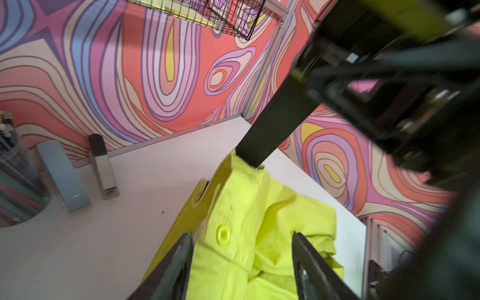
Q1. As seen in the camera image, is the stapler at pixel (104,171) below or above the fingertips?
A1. The stapler at pixel (104,171) appears above the fingertips in the camera image.

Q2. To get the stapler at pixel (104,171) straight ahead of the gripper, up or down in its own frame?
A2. In gripper coordinates, pointing straight at the stapler at pixel (104,171) requires the gripper to move down.

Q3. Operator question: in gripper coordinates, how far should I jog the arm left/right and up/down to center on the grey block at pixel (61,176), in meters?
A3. You'd move 0.348 m to the left and 0.106 m down.

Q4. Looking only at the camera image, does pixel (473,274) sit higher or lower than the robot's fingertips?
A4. In the camera image, pixel (473,274) appears lower than the robot's fingertips.

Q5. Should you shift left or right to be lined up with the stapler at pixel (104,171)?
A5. I'm going with left.

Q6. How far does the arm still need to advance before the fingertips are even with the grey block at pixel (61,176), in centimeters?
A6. 20.5 cm along the approach axis.

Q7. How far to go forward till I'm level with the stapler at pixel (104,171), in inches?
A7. Roughly 10.1 in ahead of the tips.

